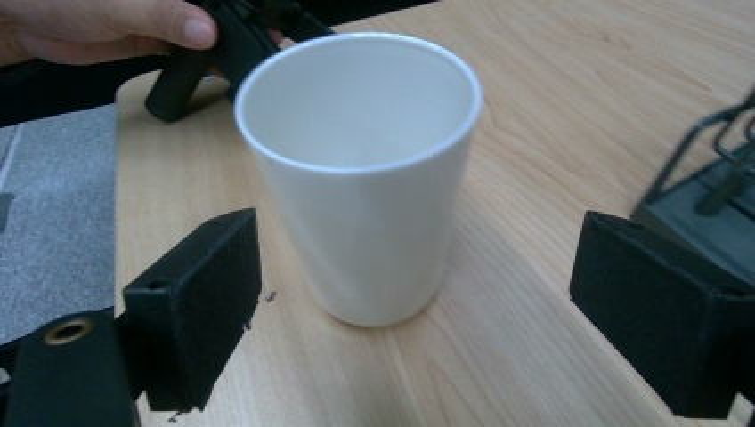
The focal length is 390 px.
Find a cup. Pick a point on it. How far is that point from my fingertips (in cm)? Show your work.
Where the fingertips would meet: pixel (407, 235), depth ≈ 11.2 cm
Cup: pixel (357, 107), depth ≈ 15.5 cm
Forward = object depth − fingertip depth = 15.5 − 11.2 = 4.3 cm
Right of the fingertips ≈ -1.7 cm
Down from the fingertips ≈ -4.9 cm
Distance = √(forward² + right² + down²) = √(4.3² + (-1.7)² + (-4.9)²) = 6.7 cm
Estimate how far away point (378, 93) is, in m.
0.151
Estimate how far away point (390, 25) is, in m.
0.371
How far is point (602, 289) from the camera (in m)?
0.084
